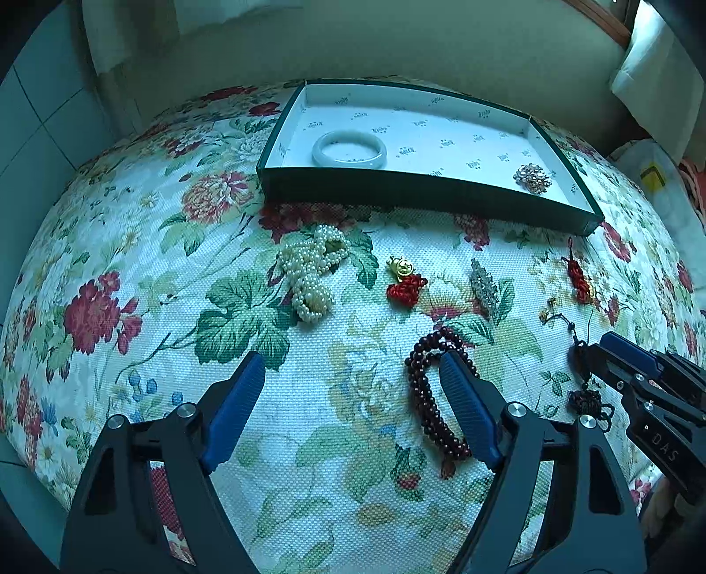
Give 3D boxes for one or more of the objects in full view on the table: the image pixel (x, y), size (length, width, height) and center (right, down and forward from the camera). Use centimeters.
- white pearl necklace: [302, 263], [5.8, 4.7, 1.6], [-1.9, -1.0, 16.6] cm

